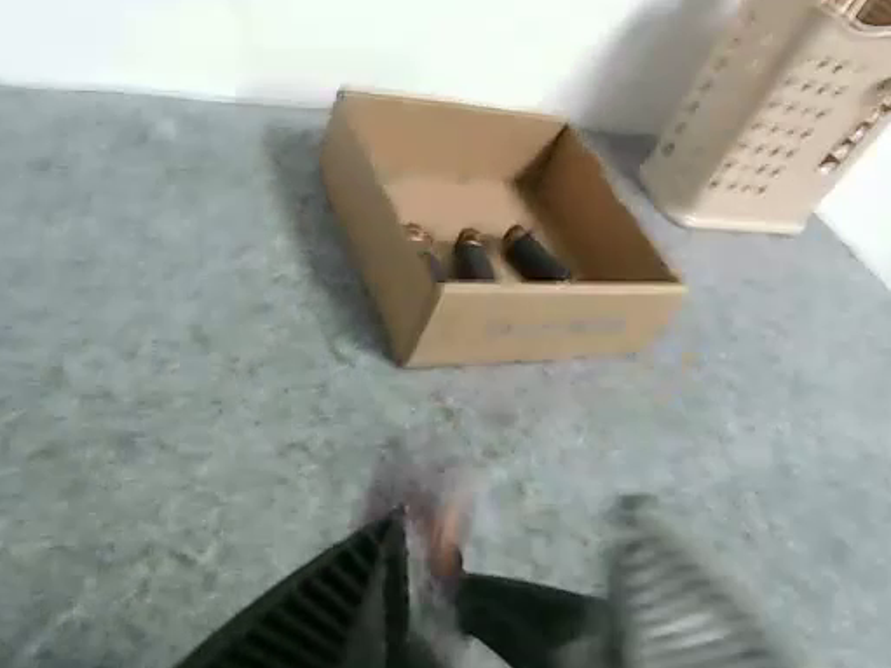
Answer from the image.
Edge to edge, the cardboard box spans 16.3cm.
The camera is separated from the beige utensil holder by 48.1cm.
